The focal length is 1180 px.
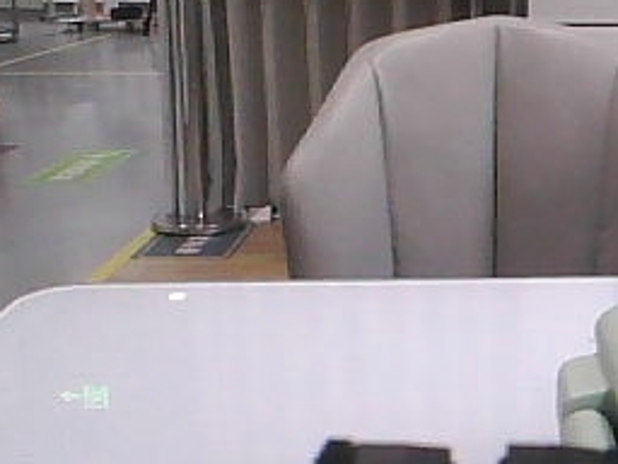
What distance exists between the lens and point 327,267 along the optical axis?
4.313ft

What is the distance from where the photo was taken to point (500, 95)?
139.4 centimetres

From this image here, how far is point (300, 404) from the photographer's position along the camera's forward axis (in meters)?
0.715

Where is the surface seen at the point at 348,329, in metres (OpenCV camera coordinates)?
(0.028, 0.069, 0.837)

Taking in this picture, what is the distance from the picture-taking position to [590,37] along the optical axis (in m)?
1.378

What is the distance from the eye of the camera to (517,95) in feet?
4.548

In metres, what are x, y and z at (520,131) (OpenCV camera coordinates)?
(0.248, -0.119, 1.383)

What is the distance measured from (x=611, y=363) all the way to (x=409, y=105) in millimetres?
905

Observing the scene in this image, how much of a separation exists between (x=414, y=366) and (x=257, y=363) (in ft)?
0.341

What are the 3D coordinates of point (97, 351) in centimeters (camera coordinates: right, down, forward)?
(-14.0, 8.1, 82.6)

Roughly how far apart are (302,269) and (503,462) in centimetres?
120.4

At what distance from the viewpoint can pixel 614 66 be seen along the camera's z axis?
52.71 inches

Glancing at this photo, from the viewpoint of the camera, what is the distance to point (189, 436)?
68.0cm

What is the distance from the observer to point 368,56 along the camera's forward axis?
1.387 m

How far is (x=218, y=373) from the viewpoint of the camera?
0.772 m
